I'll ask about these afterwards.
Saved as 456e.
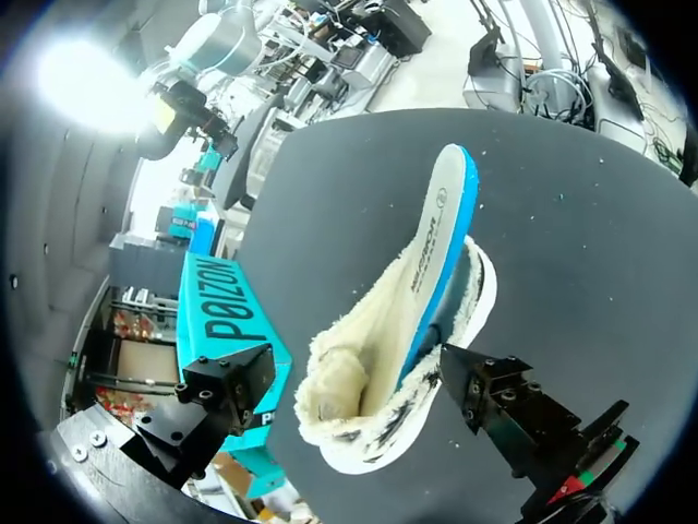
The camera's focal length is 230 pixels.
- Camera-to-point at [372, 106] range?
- 57.8 inches
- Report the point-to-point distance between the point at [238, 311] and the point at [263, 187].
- 14.0 inches
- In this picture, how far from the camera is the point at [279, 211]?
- 17.8 inches
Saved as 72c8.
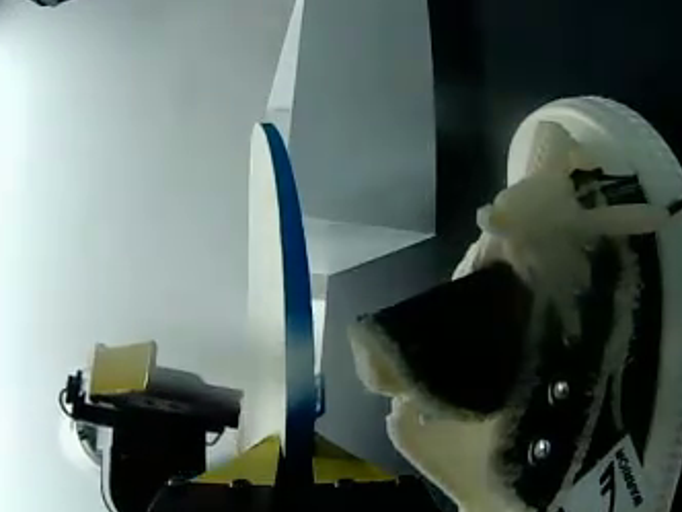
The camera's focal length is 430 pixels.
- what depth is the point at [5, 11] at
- 57.2 inches
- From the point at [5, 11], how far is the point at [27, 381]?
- 72.9 inches
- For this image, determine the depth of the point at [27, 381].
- 52.8 inches
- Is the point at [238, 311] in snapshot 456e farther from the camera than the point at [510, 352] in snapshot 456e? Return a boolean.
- True
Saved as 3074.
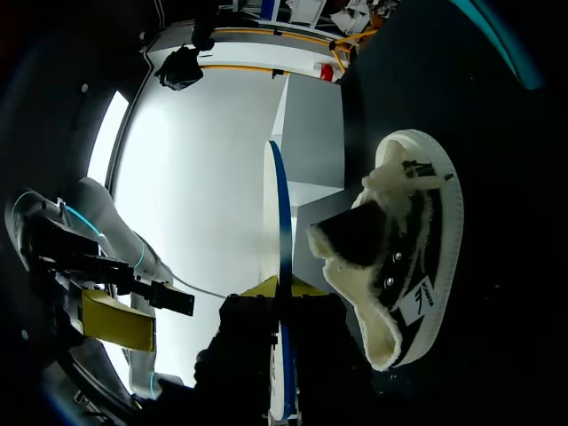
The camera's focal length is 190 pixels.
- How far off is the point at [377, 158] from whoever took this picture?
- 7.9 inches
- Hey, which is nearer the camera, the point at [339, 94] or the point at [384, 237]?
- The point at [384, 237]
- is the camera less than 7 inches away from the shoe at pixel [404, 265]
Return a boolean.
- True
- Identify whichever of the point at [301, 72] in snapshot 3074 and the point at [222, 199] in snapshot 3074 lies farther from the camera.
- The point at [301, 72] in snapshot 3074
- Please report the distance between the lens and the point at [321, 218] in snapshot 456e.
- 13.3 inches
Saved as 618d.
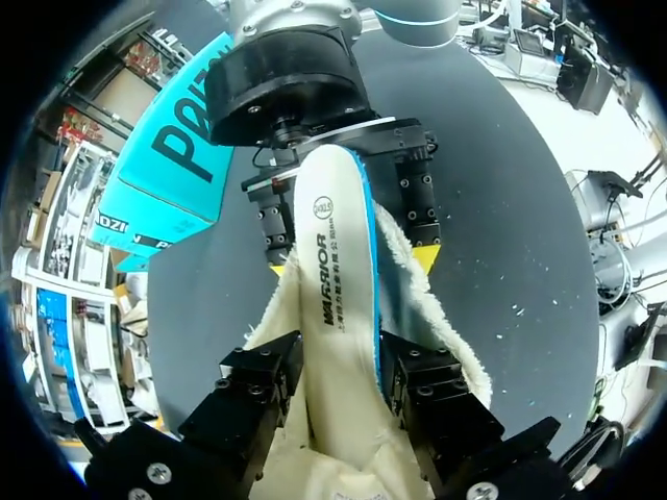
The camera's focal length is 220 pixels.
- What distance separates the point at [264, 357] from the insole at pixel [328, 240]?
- 2.6 inches
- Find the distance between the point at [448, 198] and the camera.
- 6.4 inches
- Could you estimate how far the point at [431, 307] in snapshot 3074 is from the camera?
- 4.2 inches
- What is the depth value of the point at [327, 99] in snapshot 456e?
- 70.1 inches
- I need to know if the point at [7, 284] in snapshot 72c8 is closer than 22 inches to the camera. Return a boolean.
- False
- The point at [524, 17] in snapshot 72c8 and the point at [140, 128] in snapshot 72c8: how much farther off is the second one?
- 51.6 inches
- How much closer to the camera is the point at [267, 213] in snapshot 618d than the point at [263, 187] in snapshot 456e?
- 16.4 inches
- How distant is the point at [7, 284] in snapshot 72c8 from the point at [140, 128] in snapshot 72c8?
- 33.4 inches
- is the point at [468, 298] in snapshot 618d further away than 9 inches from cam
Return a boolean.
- False
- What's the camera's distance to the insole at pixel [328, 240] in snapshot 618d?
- 4.4 inches
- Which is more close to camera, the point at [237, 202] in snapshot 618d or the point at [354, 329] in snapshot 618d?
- The point at [354, 329] in snapshot 618d
